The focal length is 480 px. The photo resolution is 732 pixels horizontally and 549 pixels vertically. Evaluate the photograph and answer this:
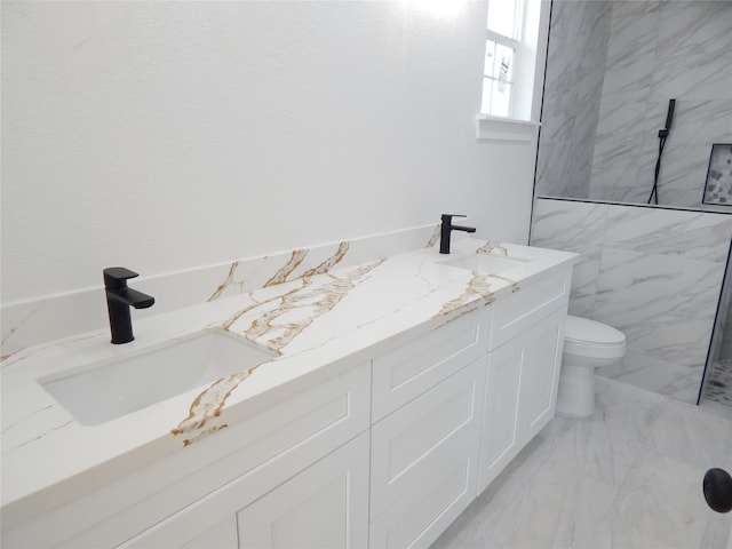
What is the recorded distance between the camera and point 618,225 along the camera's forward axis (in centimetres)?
267

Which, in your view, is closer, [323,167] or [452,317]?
[452,317]

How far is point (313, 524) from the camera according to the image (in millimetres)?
1047

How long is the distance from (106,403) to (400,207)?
1276 mm

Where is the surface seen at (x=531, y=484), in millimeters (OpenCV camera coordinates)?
(670, 851, 1930)

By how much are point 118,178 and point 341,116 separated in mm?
762

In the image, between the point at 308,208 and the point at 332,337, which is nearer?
the point at 332,337

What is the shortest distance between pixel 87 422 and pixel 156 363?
0.18 m

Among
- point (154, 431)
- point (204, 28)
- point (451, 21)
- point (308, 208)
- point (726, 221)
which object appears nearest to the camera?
point (154, 431)

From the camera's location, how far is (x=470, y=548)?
5.31ft

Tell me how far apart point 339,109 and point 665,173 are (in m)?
2.77

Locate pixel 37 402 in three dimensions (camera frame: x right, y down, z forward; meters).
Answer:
(-0.57, 0.22, 0.82)

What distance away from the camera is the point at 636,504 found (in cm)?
183

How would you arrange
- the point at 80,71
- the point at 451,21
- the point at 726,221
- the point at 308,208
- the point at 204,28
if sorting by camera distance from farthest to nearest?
1. the point at 726,221
2. the point at 451,21
3. the point at 308,208
4. the point at 204,28
5. the point at 80,71

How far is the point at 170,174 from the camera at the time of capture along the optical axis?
1.20m

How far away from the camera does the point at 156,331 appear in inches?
44.8

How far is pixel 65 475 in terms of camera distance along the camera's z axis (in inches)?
24.7

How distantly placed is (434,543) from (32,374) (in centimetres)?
135

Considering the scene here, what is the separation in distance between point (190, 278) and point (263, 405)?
56cm

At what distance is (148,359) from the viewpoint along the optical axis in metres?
1.07

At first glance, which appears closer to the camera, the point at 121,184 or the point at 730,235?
the point at 121,184

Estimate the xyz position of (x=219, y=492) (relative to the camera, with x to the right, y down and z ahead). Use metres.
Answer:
(-0.26, 0.38, 0.83)

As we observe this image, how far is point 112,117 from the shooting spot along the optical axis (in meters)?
1.08
